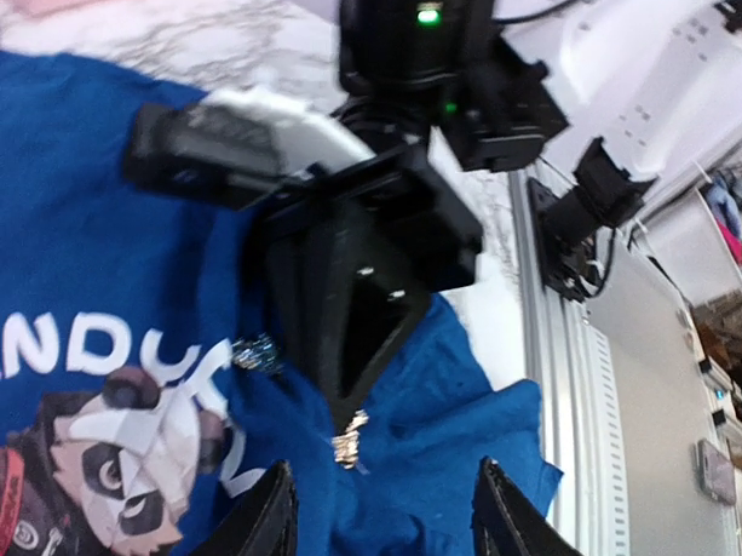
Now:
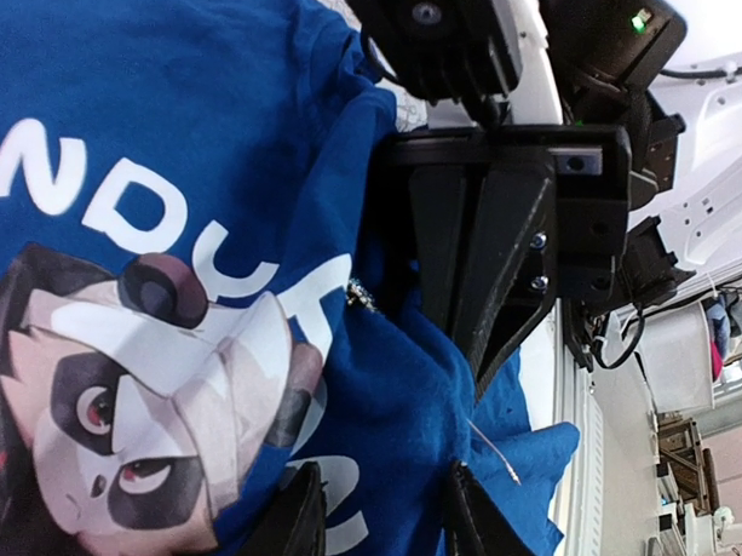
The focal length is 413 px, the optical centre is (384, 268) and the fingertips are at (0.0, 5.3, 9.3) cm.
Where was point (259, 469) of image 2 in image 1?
[198, 488]
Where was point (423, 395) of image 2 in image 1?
[286, 424]
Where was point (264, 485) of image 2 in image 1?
[206, 497]
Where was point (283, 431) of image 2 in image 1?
[207, 464]
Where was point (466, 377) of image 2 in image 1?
[317, 405]
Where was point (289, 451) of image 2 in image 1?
[218, 472]
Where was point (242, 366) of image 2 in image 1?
[171, 433]
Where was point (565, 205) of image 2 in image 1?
[402, 224]
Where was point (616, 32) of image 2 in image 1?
[413, 35]
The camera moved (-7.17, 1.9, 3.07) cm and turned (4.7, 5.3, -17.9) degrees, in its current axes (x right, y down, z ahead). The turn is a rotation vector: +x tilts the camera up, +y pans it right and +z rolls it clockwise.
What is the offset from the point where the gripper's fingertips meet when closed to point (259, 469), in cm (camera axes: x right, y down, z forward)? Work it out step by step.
In image 1: (198, 488)
Lens distortion: too large to triangulate
Depth by eye ≈ 7.6 cm
Right of the camera ≈ -2.6 cm
Down from the camera ≈ 4.2 cm
Offset = (right, down, depth) - fingertips = (-2.6, 4.2, 7.6) - (0.0, 5.3, 9.3) = (-2.6, -1.1, -1.7) cm
Between the fingers? maybe
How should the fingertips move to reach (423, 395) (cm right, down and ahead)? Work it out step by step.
In image 1: (286, 424)
Lens distortion: small
Corrected for the turn = (286, 424) rotated by (-4.7, -5.3, 17.9) degrees = (189, 422)
Shift in x = 189 - 423 = -234 px
Pixels from centre = 189 - 384 = -195 px
Depth = (focal length × move right - pixels from centre × move ahead) / shift = (413 × (-7.17) - (-195) × 3.07) / (-234) = (-2961.21 - (-598.65)) / (-234) = -2362.56 / (-234) = 10.1 cm
Right of the camera = (x - centre x) × depth / focal length = (423 - 384) × 10.1 / 413 = 1.0 cm
Down from the camera = (y - centre y) × depth / focal length = (395 - 268) × 10.1 / 413 = 3.1 cm
Offset = (right, down, depth) - fingertips = (1.0, 3.1, 10.1) - (0.0, 5.3, 9.3) = (1.0, -2.2, 0.8) cm
Between the fingers? no
